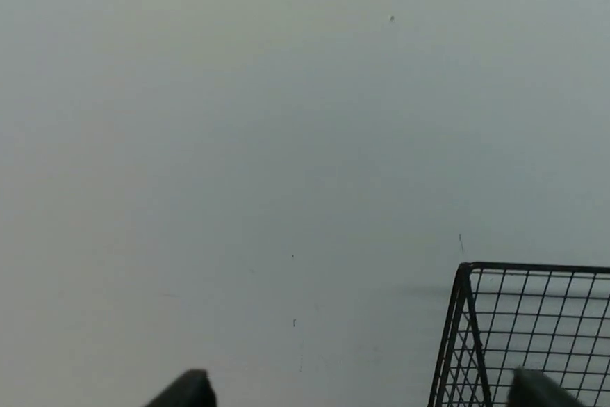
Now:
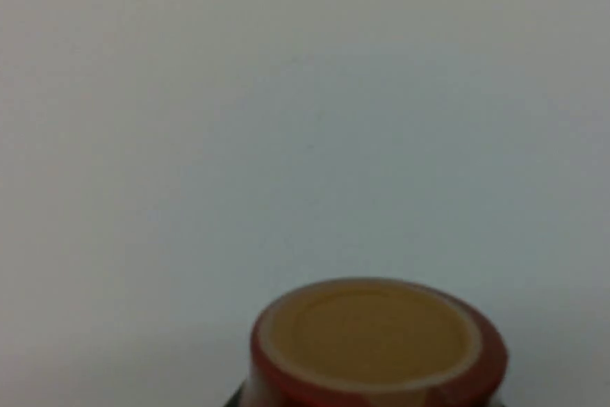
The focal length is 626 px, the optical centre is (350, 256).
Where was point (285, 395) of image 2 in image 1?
on the gripper
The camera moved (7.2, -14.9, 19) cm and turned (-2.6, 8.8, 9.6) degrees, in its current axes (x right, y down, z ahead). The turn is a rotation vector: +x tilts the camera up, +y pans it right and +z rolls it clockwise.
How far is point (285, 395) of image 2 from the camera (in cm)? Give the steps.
Same point in image 1: it moves with the camera, so can't triangulate
Depth ≈ 7.6 cm
